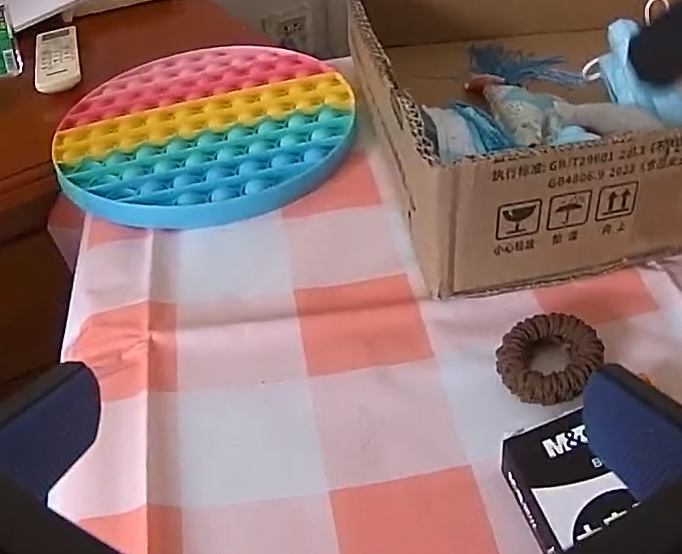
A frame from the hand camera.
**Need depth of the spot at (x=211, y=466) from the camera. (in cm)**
28.8 centimetres

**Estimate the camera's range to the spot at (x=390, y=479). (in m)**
0.281 metres

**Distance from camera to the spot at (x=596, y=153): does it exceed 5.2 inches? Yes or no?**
yes

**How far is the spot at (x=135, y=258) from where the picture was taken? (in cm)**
38.3 centimetres

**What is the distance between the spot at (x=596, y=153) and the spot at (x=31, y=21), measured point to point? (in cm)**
65.7 centimetres

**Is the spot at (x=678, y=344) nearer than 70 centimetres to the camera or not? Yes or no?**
yes

